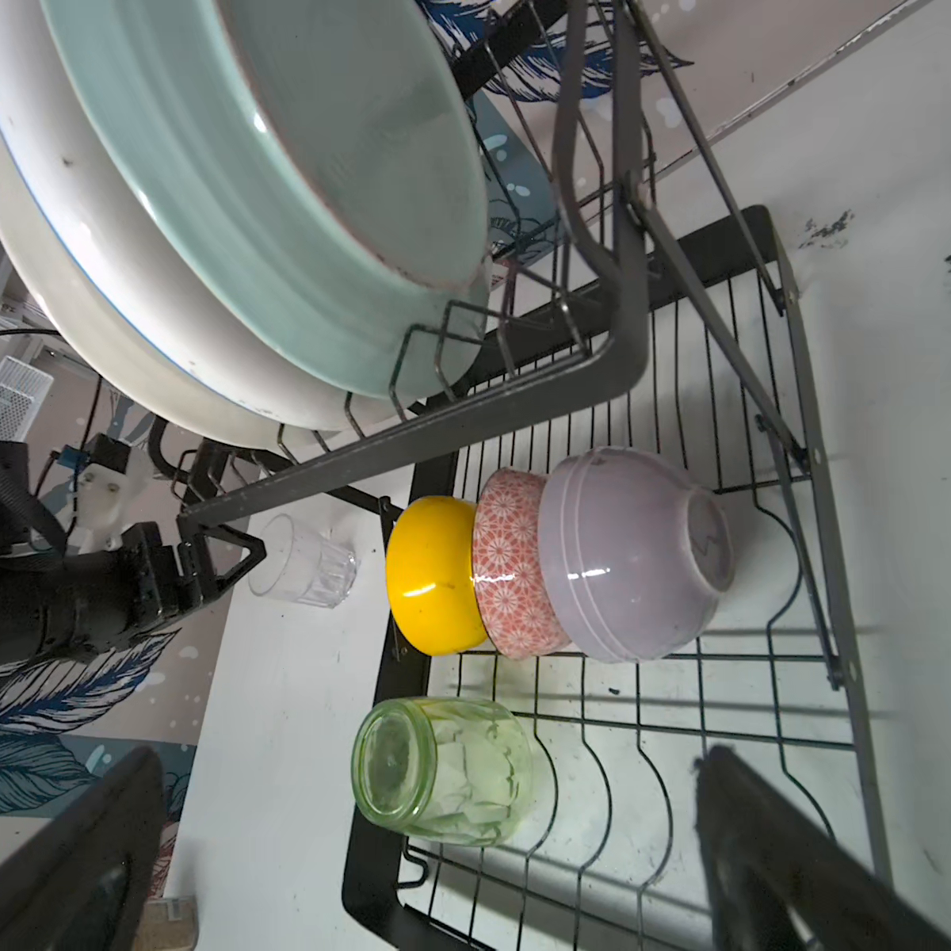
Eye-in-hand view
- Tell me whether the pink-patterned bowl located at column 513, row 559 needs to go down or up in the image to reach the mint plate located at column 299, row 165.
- up
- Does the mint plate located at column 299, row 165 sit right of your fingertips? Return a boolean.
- false
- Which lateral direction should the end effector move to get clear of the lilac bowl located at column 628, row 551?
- left
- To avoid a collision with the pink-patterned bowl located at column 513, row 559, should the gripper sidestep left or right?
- left
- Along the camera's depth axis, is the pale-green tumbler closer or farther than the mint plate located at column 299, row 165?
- farther
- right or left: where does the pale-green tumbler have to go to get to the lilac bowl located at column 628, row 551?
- right
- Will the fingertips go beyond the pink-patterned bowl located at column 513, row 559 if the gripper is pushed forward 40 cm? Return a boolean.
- true
